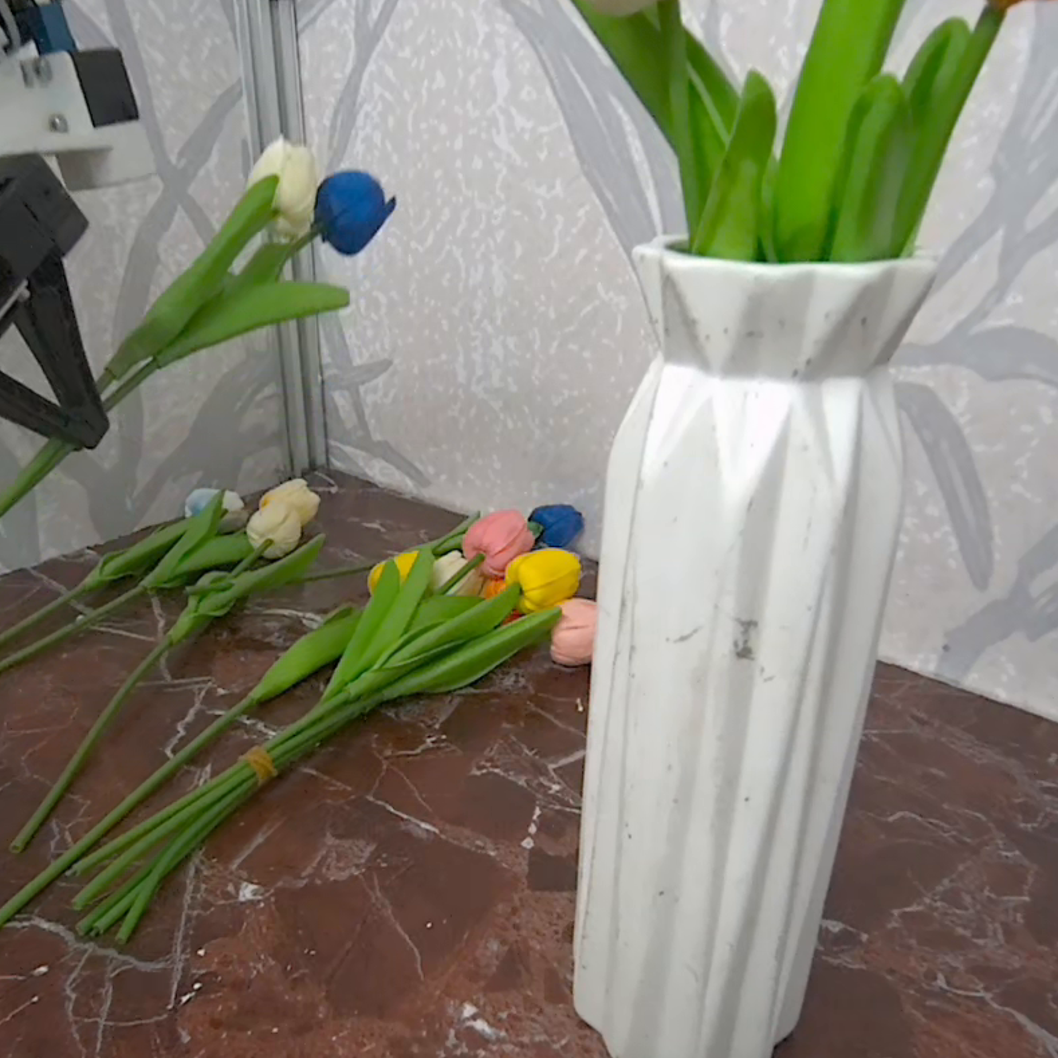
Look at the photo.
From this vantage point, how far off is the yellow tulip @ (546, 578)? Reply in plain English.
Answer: From the look of it, the yellow tulip @ (546, 578) is 52.6 cm from the camera.
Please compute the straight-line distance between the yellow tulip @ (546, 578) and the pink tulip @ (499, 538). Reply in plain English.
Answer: The distance of the yellow tulip @ (546, 578) from the pink tulip @ (499, 538) is about 4.1 cm.
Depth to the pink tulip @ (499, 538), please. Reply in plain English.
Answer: Looking through the camera, the pink tulip @ (499, 538) is about 54.6 cm away.
